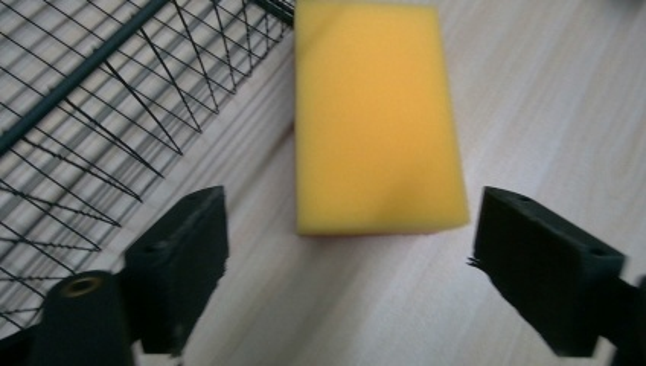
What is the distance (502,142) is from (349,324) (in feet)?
0.406

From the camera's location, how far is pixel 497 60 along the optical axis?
191 millimetres

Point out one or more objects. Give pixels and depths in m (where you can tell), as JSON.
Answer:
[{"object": "basket mesh", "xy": [93, 115]}, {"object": "sponge", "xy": [377, 115], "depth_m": 0.138}]

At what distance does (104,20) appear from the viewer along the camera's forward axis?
16.9 centimetres

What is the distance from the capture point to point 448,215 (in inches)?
5.10

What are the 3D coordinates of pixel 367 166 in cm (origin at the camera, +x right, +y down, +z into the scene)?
(1.8, -0.6, 13.2)

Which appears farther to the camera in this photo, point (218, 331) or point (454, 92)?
point (454, 92)

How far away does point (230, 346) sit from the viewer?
0.139 m

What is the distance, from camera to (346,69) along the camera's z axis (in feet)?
0.466

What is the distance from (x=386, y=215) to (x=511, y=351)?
0.094 metres

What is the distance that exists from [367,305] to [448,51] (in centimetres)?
14.6

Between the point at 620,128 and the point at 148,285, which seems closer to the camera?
the point at 148,285

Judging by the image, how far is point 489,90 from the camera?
0.185 m

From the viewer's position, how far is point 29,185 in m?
0.145

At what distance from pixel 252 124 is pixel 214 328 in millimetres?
95

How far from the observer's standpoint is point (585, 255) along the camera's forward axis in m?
0.060

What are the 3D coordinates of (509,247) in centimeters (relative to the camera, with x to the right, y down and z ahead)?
(4.6, 1.6, 8.0)

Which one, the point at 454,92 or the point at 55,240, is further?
the point at 454,92
